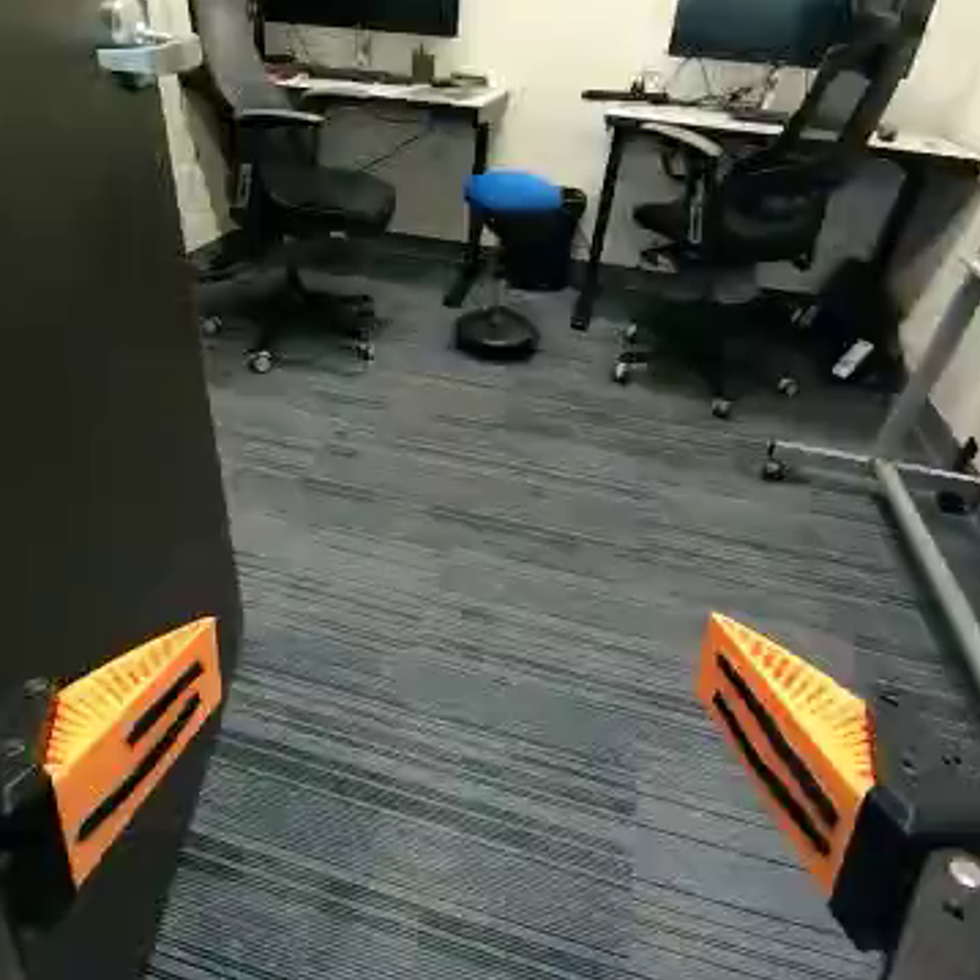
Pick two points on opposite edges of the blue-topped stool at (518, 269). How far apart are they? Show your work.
Physical span ≈ 60.8 cm
Edges: (513, 357), (525, 172)
Span in pixels = sqrt((525 - 513)^2 + (357 - 172)^2) = 185 px
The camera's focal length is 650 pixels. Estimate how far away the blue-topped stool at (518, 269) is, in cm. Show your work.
Depth = focal length * physical span / span in pixels = 650 * 60.8 / 185 = 213.6 cm
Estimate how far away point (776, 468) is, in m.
1.87
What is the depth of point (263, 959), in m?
0.89
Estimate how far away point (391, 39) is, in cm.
273.1
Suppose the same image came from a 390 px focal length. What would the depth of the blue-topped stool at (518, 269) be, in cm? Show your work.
Depth = focal length * physical span / span in pixels = 390 * 60.8 / 185 = 128.2 cm
